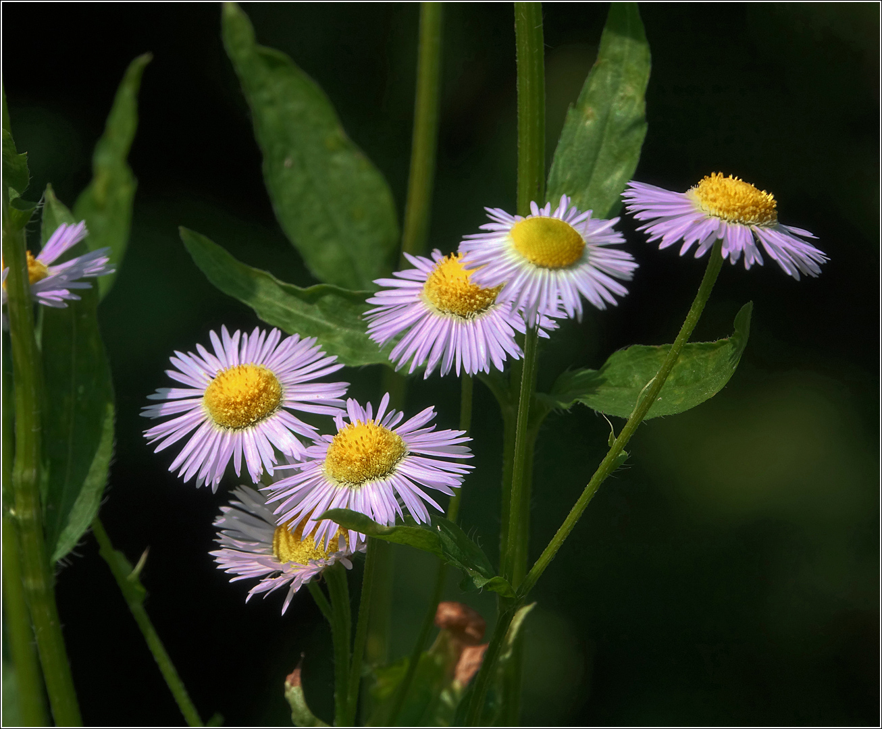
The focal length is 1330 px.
Prompt: Depth to the yellow disc floret located at <735, 200>, please.
1) 85 millimetres 2) 138 millimetres 3) 362 millimetres 4) 224 millimetres
Response: 2) 138 millimetres

Prompt: what is distance of the green leaf located at <73, 406> to the camera
1) 164 millimetres 2) 304 millimetres
Response: 1) 164 millimetres

Prompt: Checking: how far is the green stem located at <633, 420> from the spot at <553, 262>?
1) 56 millimetres 2) 18 millimetres 3) 32 millimetres 4) 99 millimetres
Response: 2) 18 millimetres

Prompt: Out of the spot at <337, 493> and the spot at <381, 247>, which one is the farther away?
1) the spot at <381, 247> 2) the spot at <337, 493>
Response: 1) the spot at <381, 247>

Prompt: In this picture, how far from the camera is the spot at <553, 262>?
1) 134 millimetres 2) 276 millimetres
Response: 1) 134 millimetres

Prompt: I'm checking: the green stem located at <633, 420> further than 80 millimetres from the camera?
1) Yes 2) No
Response: 1) Yes

